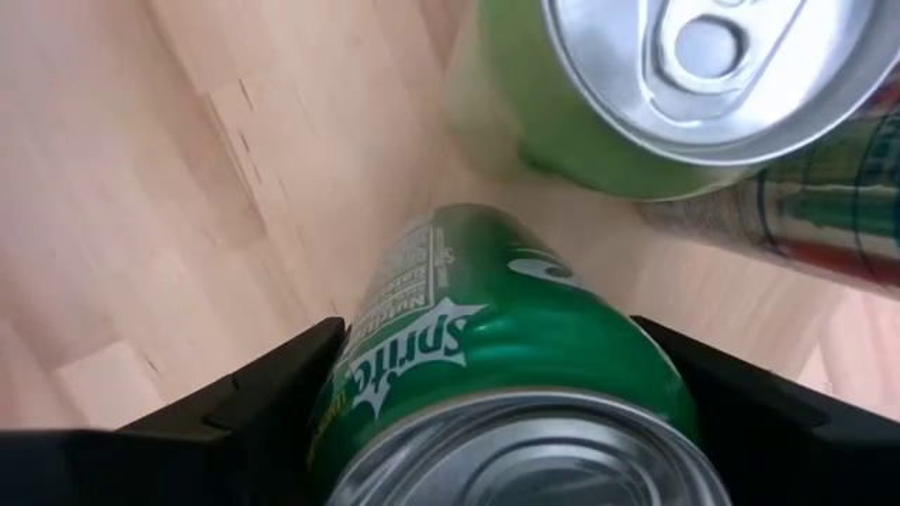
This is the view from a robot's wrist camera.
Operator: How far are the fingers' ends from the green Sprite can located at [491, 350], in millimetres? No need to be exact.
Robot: 48
